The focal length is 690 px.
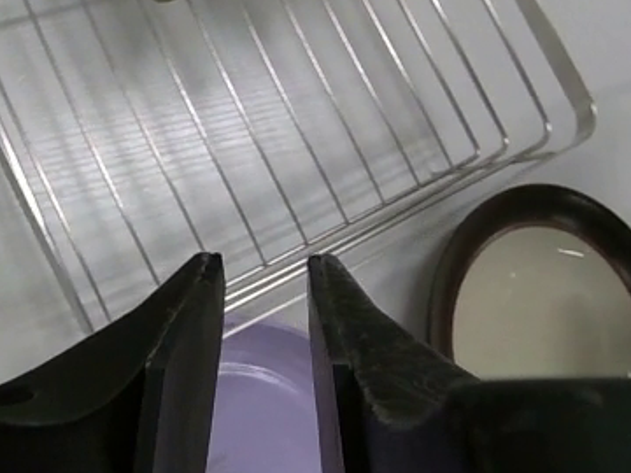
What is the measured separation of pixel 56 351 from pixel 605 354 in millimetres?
361

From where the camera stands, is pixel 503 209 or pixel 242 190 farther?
pixel 503 209

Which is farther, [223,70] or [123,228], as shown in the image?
[223,70]

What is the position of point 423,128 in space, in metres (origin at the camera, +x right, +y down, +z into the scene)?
(0.074, -0.075, 0.474)

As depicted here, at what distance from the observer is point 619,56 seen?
0.583 meters

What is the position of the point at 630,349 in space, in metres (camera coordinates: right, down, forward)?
(0.221, 0.079, 0.495)

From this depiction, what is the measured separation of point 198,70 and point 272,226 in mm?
105

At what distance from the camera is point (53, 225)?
1.165 feet

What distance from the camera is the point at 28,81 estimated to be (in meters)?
0.363

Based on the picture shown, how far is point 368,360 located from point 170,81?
0.343m

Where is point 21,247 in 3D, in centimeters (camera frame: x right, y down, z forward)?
(-15.0, 0.6, 34.6)

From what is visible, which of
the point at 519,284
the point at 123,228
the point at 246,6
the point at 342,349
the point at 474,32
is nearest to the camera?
the point at 342,349

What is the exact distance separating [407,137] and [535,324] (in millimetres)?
151

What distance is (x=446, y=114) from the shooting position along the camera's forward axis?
0.485m

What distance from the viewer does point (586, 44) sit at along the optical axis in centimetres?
56.7

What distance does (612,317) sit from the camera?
49.5 cm

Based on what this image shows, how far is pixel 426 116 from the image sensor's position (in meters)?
0.475

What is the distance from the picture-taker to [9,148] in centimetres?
35.0

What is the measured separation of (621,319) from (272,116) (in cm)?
28.7

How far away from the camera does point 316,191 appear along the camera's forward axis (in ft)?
1.402

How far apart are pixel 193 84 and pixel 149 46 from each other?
34 millimetres

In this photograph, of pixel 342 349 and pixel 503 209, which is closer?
pixel 342 349

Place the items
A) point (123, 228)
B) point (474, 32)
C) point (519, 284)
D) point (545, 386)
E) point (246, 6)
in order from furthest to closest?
point (474, 32) → point (519, 284) → point (246, 6) → point (123, 228) → point (545, 386)
